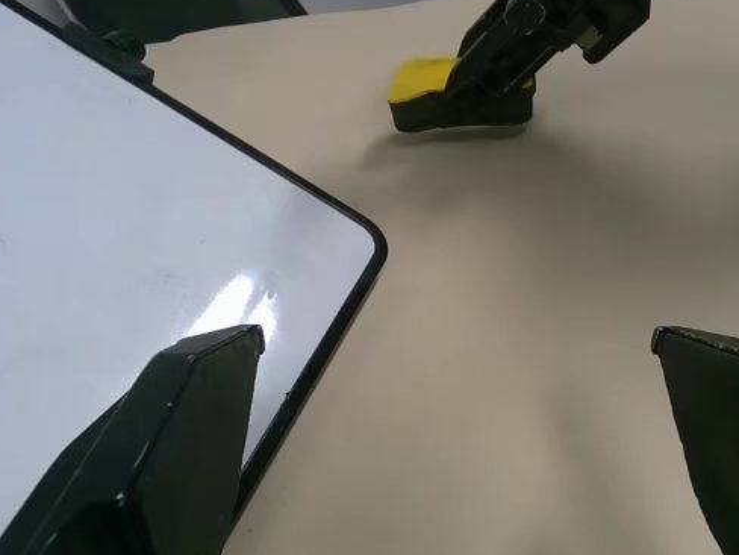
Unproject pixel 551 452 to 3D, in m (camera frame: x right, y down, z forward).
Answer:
(0.058, 0.056, 0.186)

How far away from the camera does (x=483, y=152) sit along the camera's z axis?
33.6cm

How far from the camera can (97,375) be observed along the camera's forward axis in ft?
0.506

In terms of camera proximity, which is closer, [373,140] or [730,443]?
[730,443]

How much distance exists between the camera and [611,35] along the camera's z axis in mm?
250

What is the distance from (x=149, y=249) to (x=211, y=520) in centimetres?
11.8

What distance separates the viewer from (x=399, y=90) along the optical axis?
12.16 inches

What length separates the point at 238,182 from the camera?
0.201m

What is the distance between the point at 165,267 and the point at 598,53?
0.205 m

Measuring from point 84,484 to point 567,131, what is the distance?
31.7cm

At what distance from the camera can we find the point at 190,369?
0.074 m

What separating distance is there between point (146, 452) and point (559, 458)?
15.1cm

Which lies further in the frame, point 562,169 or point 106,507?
point 562,169

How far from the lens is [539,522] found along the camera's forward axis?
171 mm

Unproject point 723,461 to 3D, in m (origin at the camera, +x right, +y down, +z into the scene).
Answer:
(0.048, 0.025, 0.077)

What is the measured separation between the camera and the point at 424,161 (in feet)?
1.128

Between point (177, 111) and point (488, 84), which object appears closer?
point (177, 111)

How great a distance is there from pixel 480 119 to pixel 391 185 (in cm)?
6.2

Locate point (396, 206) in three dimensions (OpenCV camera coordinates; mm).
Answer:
(14, -37, 322)

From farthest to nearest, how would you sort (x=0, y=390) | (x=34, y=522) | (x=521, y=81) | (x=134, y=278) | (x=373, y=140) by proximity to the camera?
(x=373, y=140)
(x=521, y=81)
(x=134, y=278)
(x=0, y=390)
(x=34, y=522)

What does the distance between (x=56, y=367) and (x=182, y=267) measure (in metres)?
0.043

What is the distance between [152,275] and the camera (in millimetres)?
174

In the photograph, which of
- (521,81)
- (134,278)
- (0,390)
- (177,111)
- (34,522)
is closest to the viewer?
(34,522)
